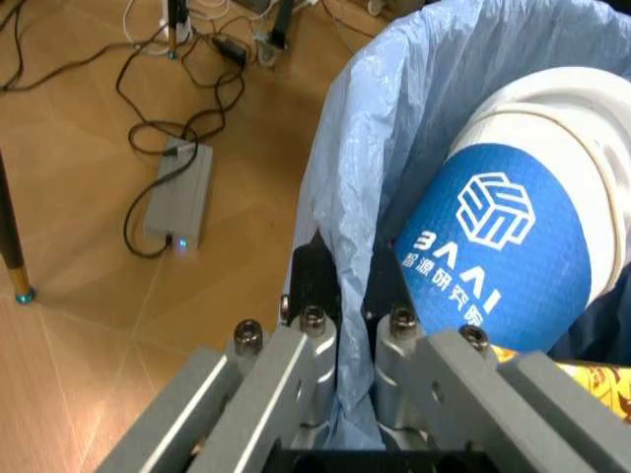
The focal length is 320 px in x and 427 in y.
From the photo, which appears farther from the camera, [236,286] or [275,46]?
[275,46]

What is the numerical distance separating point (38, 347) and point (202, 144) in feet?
1.908

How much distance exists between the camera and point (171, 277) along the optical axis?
2.691 ft

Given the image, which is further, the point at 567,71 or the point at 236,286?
the point at 236,286

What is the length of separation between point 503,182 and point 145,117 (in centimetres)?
109.7

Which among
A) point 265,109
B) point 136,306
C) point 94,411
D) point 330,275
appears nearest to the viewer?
point 330,275

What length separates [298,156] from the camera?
113.4 cm

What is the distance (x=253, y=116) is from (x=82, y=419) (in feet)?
2.719

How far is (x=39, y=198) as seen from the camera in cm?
79.9

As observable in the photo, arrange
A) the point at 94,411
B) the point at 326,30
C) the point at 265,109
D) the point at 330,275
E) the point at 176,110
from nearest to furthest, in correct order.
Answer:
the point at 330,275 → the point at 94,411 → the point at 176,110 → the point at 265,109 → the point at 326,30

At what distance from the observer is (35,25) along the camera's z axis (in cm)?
101.6

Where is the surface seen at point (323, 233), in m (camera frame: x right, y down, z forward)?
(0.004, -0.002, 0.111)

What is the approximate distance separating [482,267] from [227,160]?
3.279 ft

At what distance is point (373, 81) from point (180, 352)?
0.767 m

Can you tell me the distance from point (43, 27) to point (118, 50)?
21.8cm

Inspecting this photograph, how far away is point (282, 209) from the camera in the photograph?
101.8cm

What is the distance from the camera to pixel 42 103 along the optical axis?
2.986 feet

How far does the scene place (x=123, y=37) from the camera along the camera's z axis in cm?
111.1

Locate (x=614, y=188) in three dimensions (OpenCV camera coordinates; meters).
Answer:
(0.117, -0.015, 0.123)

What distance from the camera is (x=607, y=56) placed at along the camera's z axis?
14.2 centimetres

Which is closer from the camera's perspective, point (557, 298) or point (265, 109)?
point (557, 298)

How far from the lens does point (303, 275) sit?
0.105m

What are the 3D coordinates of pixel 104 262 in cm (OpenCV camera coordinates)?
(-51.7, 4.1, 78.3)
